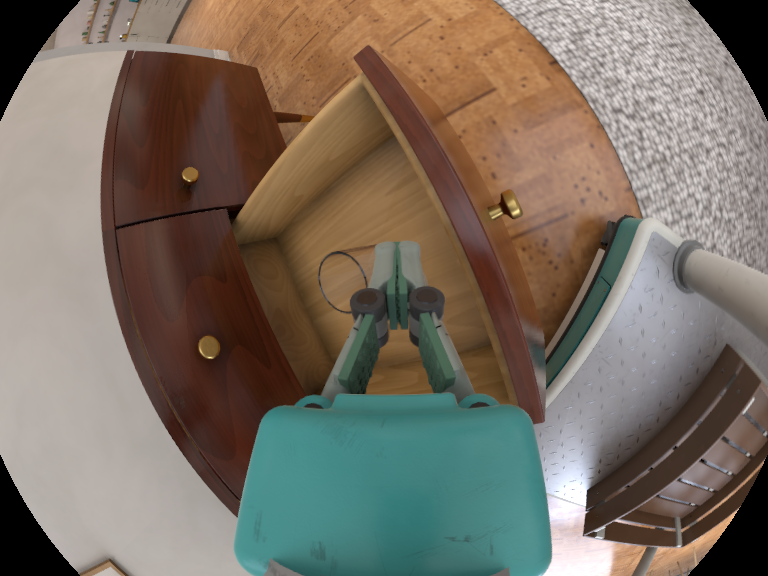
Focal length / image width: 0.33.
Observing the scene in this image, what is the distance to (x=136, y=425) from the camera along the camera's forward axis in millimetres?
335

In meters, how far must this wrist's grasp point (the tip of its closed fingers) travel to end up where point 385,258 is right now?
0.015

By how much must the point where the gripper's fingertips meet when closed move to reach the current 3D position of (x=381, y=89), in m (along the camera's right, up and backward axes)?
(-0.010, 0.142, -0.014)

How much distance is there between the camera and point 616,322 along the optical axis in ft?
0.796

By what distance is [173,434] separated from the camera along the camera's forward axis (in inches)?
6.48

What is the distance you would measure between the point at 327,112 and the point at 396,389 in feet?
1.075

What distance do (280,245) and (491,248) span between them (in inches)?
16.94

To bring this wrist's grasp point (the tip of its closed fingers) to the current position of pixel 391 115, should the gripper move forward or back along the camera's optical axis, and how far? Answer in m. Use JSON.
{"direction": "forward", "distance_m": 0.028}

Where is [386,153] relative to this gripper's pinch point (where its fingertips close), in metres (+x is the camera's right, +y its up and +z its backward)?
(-0.004, 0.172, -0.170)

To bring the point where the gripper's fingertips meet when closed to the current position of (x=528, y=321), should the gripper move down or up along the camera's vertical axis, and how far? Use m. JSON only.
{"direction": "down", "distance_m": 0.036}

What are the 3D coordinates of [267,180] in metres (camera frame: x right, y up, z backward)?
(-0.140, 0.129, -0.261)

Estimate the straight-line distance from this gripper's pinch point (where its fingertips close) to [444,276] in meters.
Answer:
0.193

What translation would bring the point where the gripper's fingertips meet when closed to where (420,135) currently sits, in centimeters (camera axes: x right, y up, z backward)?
(1.7, 9.6, -1.3)

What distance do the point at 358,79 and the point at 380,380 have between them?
377mm

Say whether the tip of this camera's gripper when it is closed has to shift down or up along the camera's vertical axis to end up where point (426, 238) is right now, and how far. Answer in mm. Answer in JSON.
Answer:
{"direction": "up", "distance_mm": 55}

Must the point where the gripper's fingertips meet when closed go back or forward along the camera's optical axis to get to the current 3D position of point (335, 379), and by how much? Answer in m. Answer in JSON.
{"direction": "back", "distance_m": 0.057}

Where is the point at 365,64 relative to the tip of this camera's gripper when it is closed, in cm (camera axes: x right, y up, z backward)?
(-2.3, 17.3, -1.2)

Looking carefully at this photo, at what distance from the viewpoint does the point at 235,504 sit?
0.176m

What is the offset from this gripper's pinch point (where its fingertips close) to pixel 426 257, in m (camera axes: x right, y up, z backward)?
(0.047, 0.031, -0.186)

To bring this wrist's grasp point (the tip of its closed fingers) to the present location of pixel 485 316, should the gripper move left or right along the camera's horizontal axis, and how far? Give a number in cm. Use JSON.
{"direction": "right", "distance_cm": 6.7}
